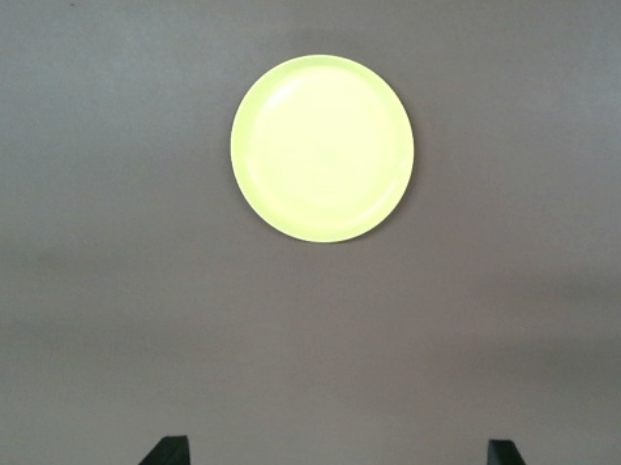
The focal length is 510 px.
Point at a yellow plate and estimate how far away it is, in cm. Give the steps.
Pixel: (322, 149)
Opposite edges: (322, 55), (322, 242)
Apparent span = 242 - 55 = 187 px
Actual span: about 18.5 cm
Distance = focal length * actual span / apparent span = 510 * 18.5 / 187 = 50.5 cm
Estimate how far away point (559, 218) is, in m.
0.527
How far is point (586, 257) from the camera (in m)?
0.536
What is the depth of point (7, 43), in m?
0.503
